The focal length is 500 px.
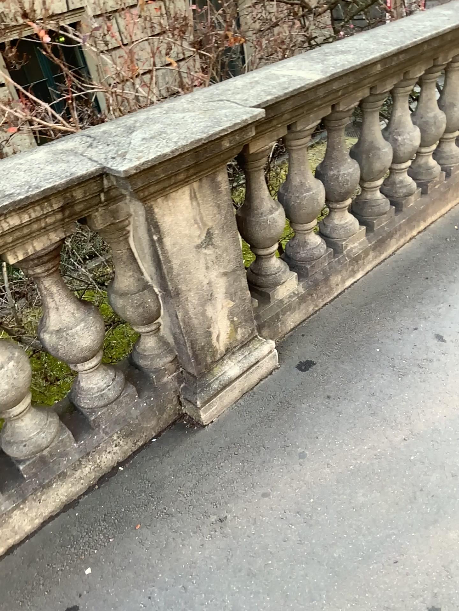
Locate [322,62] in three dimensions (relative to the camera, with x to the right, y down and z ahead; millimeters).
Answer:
(361, -908, 1931)

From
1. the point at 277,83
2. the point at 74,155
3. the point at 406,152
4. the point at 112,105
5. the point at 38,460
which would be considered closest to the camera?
the point at 74,155

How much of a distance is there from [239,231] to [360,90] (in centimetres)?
75

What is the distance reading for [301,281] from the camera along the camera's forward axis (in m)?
2.27

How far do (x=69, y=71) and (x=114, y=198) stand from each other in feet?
2.70

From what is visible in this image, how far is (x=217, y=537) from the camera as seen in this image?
1530mm

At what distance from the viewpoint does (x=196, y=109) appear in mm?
1578

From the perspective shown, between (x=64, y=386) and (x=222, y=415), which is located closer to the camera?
(x=64, y=386)

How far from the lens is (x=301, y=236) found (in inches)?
86.6

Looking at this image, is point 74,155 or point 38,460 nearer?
point 74,155

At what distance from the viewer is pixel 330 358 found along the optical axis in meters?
2.12

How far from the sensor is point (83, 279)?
216 cm

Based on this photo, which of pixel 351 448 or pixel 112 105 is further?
pixel 112 105

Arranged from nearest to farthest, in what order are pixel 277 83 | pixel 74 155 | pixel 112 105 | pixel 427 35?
pixel 74 155
pixel 277 83
pixel 112 105
pixel 427 35

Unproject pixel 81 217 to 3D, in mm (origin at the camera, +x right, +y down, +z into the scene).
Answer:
(-404, -225, 1386)

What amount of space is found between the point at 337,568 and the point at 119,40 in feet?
6.56

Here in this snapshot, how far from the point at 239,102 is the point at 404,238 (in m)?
1.47

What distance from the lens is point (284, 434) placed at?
71.5 inches

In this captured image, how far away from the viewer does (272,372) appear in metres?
2.07

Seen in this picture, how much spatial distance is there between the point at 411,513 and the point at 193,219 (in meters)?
1.12

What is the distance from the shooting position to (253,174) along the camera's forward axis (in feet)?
6.18

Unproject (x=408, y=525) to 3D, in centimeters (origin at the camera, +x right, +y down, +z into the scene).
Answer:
(53, 67, 149)

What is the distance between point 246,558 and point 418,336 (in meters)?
1.16
